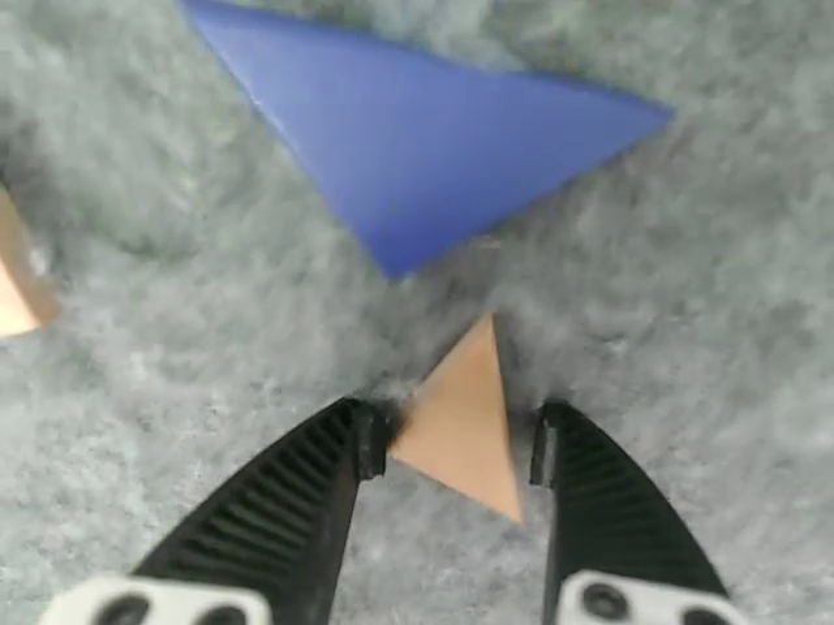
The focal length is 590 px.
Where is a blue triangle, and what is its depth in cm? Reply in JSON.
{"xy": [424, 149], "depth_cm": 8.8}
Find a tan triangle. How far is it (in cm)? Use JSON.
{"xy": [452, 439], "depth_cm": 11.9}
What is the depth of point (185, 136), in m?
0.095
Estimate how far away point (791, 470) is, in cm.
11.9
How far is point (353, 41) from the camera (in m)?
0.083
